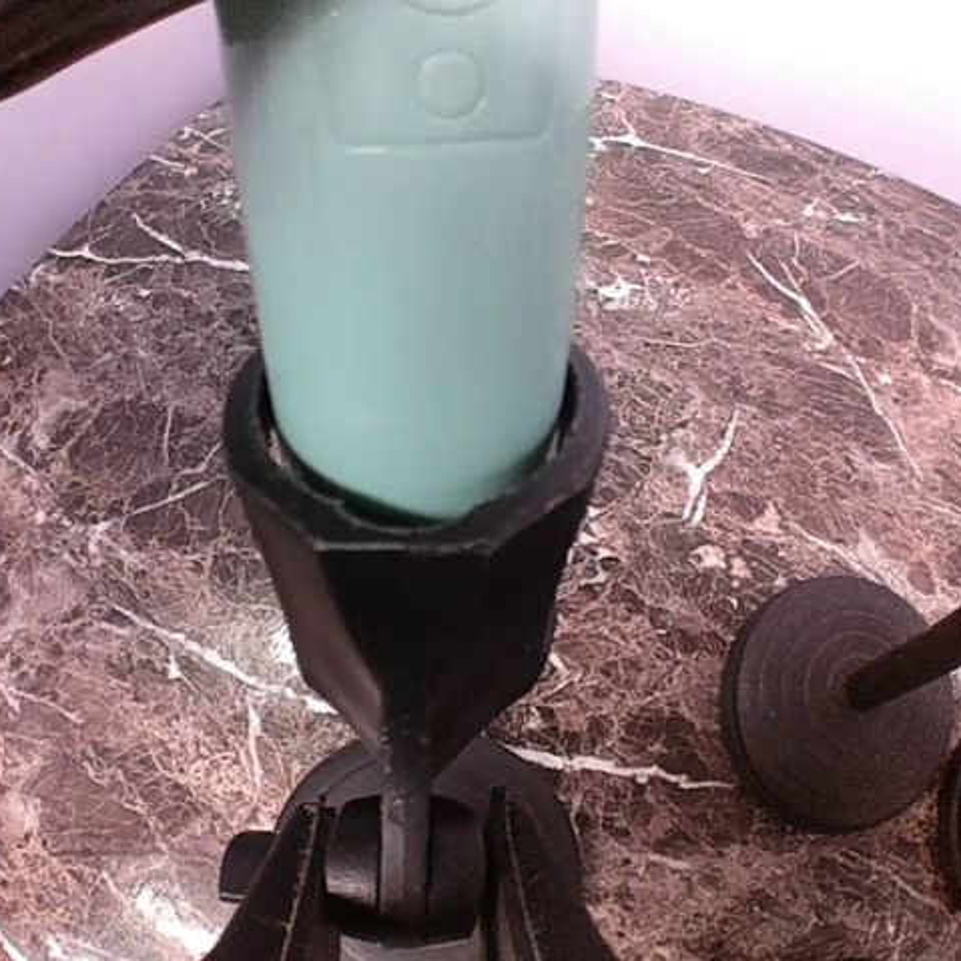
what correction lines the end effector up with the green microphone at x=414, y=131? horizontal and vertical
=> Move 0 in to the right and 4 in up to align with the green microphone.
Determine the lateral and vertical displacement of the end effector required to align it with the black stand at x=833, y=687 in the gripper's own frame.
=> To line the gripper up with the black stand at x=833, y=687 in its own frame, it should move 7 in to the right and 3 in down.
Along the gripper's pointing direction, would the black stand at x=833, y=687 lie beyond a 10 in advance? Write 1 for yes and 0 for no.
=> 0
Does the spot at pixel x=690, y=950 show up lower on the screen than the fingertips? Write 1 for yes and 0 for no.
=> 1.
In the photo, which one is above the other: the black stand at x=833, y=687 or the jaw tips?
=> The black stand at x=833, y=687 appears above the jaw tips in the photo.
